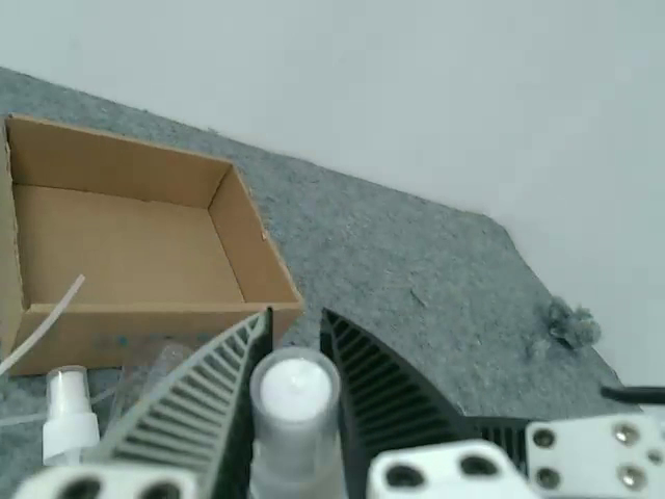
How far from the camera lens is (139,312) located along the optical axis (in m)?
0.304

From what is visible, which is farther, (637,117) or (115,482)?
(637,117)

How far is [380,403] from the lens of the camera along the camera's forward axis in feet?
0.298

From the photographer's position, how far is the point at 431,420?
8.5 centimetres

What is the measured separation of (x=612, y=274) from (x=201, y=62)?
2.295 ft

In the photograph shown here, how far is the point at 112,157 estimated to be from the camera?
406mm

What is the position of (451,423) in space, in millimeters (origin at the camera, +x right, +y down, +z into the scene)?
(22, 31, 84)

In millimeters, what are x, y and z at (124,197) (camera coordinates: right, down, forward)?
(-191, -48, 449)

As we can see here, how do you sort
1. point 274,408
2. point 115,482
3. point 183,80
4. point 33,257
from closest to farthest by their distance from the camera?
point 115,482, point 274,408, point 33,257, point 183,80

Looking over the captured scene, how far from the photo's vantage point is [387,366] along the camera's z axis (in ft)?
0.330

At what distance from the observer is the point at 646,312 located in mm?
735

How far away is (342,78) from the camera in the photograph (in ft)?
2.018

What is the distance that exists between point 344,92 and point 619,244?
512 mm

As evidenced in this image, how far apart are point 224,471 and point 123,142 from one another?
1.221 feet

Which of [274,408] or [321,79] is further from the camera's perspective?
[321,79]

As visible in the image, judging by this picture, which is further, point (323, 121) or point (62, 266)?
point (323, 121)

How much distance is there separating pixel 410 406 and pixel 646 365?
0.814 m

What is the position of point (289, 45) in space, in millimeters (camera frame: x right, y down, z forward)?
(-43, -238, 560)

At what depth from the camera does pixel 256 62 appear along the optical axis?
0.563 m

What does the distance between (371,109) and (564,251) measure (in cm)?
44.3

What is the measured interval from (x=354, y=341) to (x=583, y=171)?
841 mm

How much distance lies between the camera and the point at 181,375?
9.7 cm

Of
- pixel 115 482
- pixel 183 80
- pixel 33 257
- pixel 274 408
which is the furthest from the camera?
pixel 183 80
